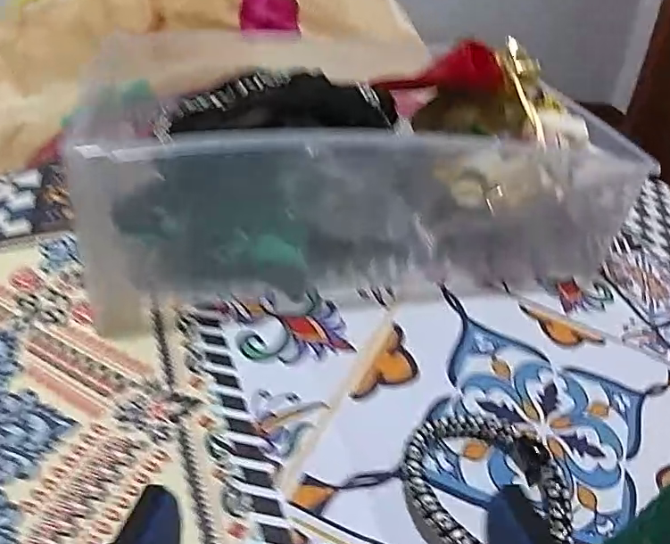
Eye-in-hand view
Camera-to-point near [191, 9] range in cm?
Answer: approximately 63.1 centimetres
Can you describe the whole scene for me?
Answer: A translucent plastic container full of mixed items, including something black, something red and some gold-coloured pieces, sits on a surface covered in colourful tile-like patterns. A dark and silver beaded or chain-like loop lies on the surface in front of it. Two dark gripper tips show at the bottom edge, with a tan surface and a pale wall behind.
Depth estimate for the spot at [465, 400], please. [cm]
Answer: approximately 19.5 centimetres
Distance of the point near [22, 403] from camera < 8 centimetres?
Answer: no
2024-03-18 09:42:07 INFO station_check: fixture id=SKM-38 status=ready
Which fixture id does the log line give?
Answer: The fixture id in the log line is SKM-38.
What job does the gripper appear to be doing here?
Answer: It seems to be reaching for the beaded or chain-like loop, perhaps to put it in the container.
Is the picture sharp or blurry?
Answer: Somewhat blurry.
